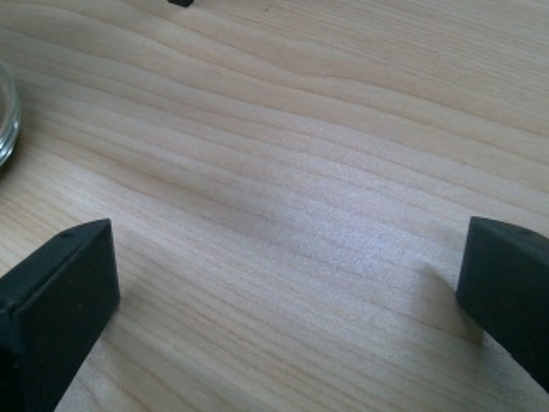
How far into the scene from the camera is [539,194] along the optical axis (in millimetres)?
115

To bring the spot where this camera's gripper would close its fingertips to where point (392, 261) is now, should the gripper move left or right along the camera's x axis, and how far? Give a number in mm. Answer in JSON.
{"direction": "right", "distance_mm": 30}

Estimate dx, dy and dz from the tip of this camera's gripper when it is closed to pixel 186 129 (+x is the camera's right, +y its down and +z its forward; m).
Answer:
(-0.031, -0.032, 0.009)

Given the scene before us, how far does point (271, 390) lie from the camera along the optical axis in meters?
0.087

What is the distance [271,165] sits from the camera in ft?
0.381

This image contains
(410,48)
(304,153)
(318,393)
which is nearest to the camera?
(318,393)

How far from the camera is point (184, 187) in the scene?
111 millimetres

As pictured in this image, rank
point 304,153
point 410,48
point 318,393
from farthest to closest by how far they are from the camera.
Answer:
1. point 410,48
2. point 304,153
3. point 318,393

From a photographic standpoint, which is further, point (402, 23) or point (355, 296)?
point (402, 23)

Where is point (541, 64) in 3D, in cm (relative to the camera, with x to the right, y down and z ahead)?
(9.7, -5.2, 14.2)

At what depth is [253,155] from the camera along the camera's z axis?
0.386 feet

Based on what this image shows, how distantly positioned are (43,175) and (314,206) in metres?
0.084

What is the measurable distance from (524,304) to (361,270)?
0.039 m

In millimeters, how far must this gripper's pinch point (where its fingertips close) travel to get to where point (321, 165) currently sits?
23

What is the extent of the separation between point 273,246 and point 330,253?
0.016 metres

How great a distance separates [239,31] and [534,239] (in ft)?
0.398

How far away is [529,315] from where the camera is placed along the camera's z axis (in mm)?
69

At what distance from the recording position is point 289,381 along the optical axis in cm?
8.8

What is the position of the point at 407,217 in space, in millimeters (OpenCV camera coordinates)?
(38, 3, 110)

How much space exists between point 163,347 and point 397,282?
0.062 meters

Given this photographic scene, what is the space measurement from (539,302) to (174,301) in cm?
7.7

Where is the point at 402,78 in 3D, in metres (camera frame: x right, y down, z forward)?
(0.045, -0.046, 0.136)

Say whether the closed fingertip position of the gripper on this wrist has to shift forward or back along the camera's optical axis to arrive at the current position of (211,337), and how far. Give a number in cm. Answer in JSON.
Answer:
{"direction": "back", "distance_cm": 2.1}

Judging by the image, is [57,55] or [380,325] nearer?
[380,325]

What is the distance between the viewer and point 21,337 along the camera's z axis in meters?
0.051

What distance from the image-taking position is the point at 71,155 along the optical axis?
11.5 cm
